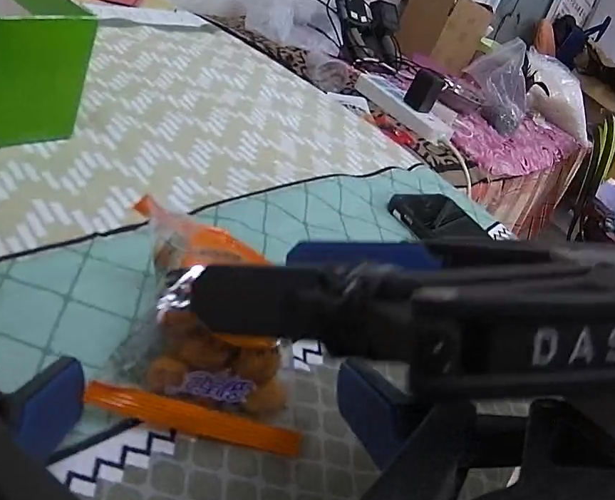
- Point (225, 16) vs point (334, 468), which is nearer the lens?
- Point (334, 468)
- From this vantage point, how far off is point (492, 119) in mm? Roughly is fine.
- About 1230 mm
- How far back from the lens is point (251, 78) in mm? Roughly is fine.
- About 457 mm
